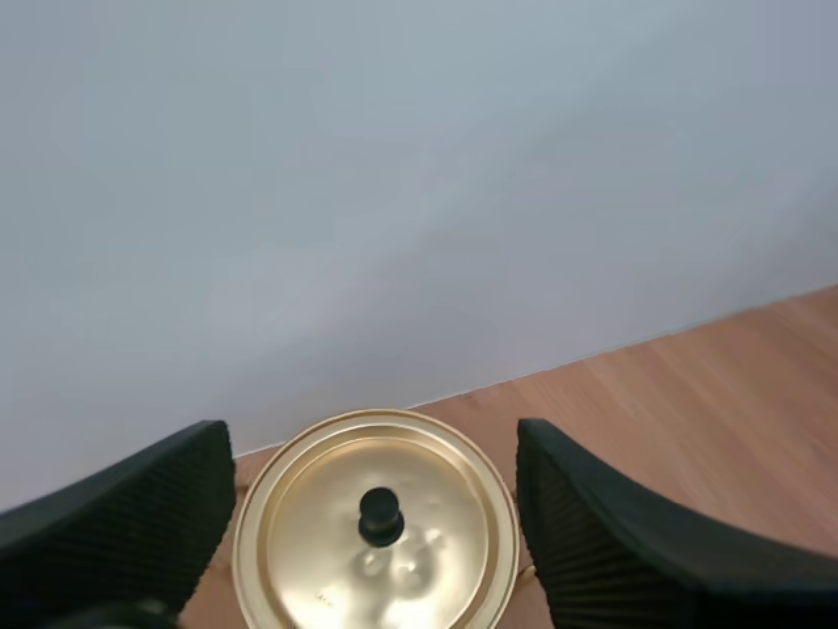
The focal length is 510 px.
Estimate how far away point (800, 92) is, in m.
0.378
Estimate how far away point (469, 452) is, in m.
0.350
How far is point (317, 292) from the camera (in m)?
0.333
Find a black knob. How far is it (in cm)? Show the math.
Position in the image: (379, 515)
Opposite edges: (381, 486), (381, 547)
Apparent size = 547 − 486 = 61 px
Physical size ≈ 3.5 cm
Distance = focal length × physical size / apparent size = 510 × 3.5 / 61 = 29.3 cm
